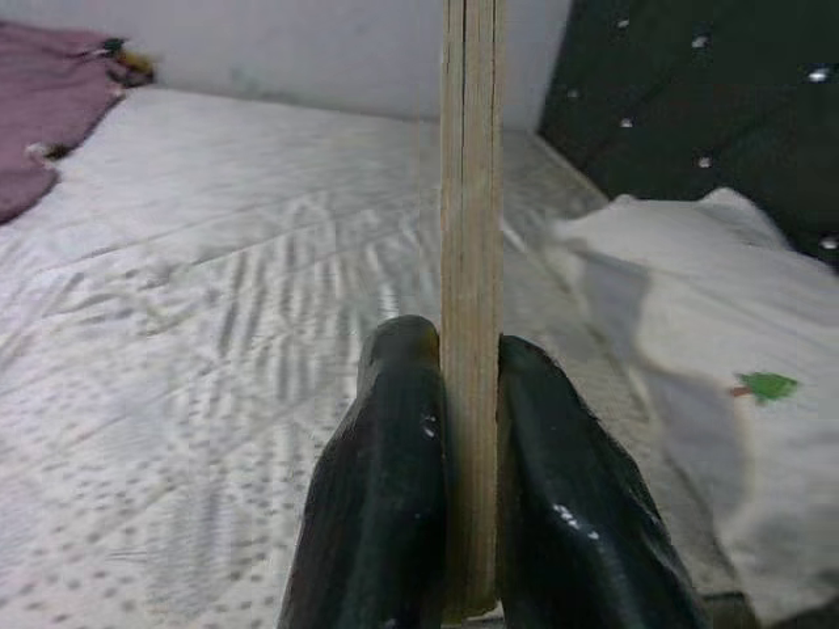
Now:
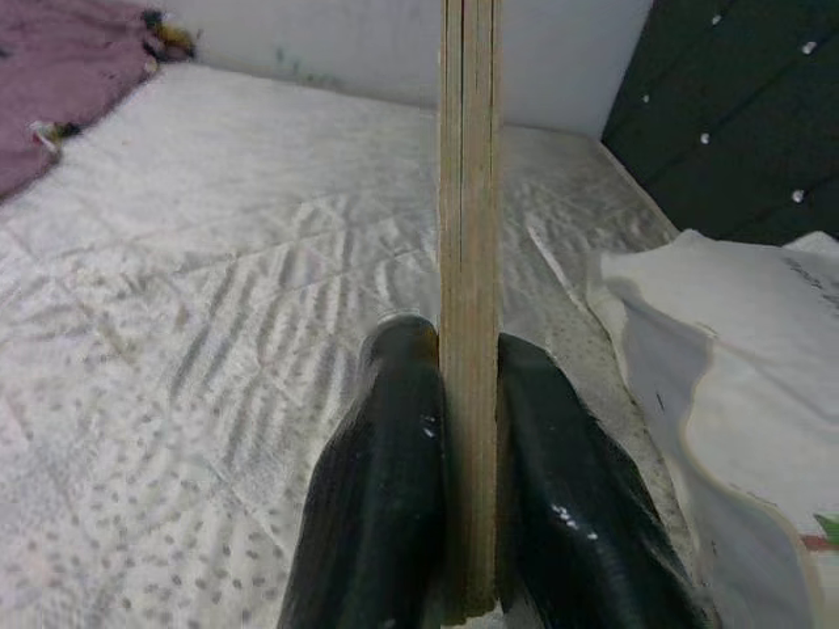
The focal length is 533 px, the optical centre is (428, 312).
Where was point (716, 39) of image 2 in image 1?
[626, 40]
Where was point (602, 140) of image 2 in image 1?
[539, 133]
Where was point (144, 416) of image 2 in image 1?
[201, 370]
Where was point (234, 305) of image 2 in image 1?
[251, 284]
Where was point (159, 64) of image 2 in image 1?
[123, 89]
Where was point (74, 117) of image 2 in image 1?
[63, 139]
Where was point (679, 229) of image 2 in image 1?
[613, 203]
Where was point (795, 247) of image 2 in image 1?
[705, 200]
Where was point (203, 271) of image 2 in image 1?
[219, 260]
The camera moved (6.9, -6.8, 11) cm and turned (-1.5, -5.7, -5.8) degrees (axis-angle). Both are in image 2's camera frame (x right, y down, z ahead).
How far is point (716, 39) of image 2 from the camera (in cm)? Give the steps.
Match in image 1: (626, 40)
Lens distortion: small
With the camera's turn undone = (626, 40) rotated by (1.5, 5.7, 5.8) degrees = (722, 35)
Parallax in x = 722 - 716 = 6 px, too small to triangulate
Depth ≈ 100.5 cm
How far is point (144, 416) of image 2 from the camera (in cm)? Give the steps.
Match in image 1: (201, 370)
Lens distortion: small
With the camera's turn undone = (201, 370) rotated by (1.5, 5.7, 5.8) degrees = (258, 334)
Parallax in x = 258 - 144 = 114 px
Pixels from centre = 258 - 428 = -170 px
Depth = (focal length · move right - pixels from centre · move ahead) / parallax = (533 · 6.9 - (-170) · 11) / 114 = (3677.7 - (-1870)) / 114 = 5547.7 / 114 = 48.7 cm
